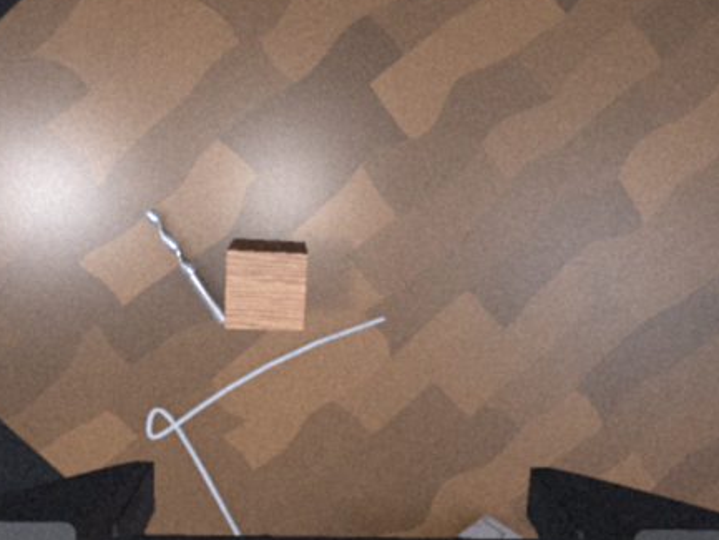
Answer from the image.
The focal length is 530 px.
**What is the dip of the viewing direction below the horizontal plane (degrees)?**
about 76 degrees

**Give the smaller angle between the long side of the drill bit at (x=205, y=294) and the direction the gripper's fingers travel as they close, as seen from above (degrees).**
about 57 degrees

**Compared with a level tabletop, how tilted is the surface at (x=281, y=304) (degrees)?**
about 0 degrees

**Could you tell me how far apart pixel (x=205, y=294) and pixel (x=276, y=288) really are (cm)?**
about 6.3 centimetres

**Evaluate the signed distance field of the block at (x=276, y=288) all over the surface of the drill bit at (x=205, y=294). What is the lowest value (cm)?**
about 0.5 centimetres

